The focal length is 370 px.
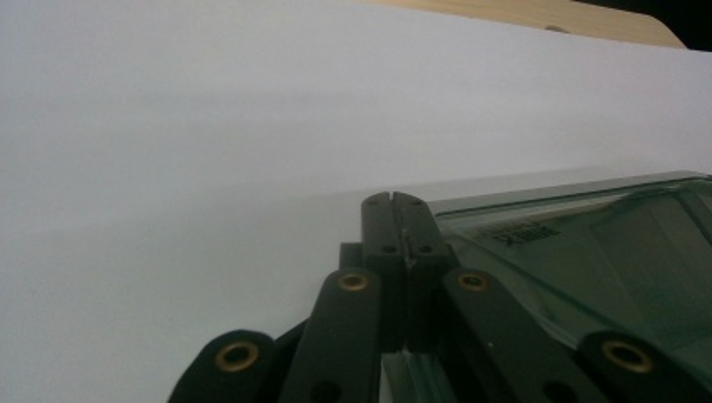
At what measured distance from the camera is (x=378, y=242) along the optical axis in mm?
86

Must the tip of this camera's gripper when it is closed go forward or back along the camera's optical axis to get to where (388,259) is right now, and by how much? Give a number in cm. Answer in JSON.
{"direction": "back", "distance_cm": 3.3}

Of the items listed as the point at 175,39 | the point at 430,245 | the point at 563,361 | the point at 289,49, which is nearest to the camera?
the point at 563,361

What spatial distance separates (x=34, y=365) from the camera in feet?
0.381

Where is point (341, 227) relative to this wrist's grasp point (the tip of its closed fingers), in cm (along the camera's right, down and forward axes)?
(-1.7, 0.5, 5.9)

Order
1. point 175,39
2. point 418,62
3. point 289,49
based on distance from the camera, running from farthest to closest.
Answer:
1. point 418,62
2. point 289,49
3. point 175,39

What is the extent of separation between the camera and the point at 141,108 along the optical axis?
172 millimetres

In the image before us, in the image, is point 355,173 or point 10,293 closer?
point 10,293

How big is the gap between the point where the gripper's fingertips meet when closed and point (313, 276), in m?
0.057

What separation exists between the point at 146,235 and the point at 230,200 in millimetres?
36

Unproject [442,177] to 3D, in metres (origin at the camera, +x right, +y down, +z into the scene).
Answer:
(0.049, -0.014, 0.208)

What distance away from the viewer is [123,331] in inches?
5.00

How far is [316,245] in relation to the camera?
0.538ft

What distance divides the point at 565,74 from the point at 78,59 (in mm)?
341

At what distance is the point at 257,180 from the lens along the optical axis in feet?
0.562

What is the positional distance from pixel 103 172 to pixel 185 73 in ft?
0.225

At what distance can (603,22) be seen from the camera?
442 mm

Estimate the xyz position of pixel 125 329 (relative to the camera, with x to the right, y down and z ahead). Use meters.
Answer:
(-0.082, 0.045, 0.127)

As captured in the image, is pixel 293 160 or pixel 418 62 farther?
pixel 418 62

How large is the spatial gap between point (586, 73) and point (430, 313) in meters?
0.335

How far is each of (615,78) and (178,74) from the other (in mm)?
363

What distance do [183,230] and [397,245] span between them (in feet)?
0.342

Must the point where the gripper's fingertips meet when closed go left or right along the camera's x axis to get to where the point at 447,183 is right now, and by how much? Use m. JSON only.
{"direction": "right", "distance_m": 0.042}

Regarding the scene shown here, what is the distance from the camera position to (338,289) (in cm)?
7.1

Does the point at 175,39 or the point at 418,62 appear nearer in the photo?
the point at 175,39

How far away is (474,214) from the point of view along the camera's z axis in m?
0.198

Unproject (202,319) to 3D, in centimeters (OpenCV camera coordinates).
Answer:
(-5.8, 4.4, 13.6)
